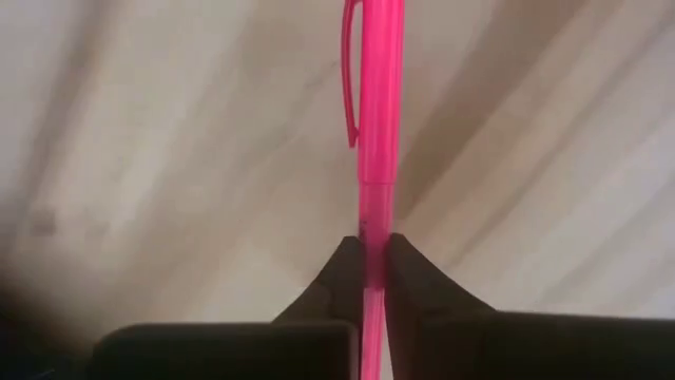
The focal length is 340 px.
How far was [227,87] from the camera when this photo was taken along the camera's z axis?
0.424ft

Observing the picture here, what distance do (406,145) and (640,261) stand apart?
100 millimetres

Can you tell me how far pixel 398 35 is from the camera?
90mm

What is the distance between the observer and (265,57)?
0.125m

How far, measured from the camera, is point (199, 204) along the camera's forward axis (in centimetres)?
14.3

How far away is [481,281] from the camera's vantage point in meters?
0.138

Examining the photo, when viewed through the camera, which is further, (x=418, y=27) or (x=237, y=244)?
(x=237, y=244)

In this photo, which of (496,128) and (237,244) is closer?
(496,128)

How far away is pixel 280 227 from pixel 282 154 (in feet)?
0.100

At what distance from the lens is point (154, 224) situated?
148 mm

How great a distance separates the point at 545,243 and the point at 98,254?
0.191 meters

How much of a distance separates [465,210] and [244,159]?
89mm

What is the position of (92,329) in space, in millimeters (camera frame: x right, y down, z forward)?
(-120, 68, 167)

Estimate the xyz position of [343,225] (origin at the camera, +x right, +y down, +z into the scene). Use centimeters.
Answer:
(0.4, 1.3, 13.9)

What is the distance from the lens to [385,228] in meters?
0.098

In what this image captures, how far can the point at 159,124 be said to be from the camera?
0.136 m

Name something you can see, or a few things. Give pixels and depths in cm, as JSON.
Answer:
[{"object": "pink marker", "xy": [377, 106], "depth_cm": 9.2}]
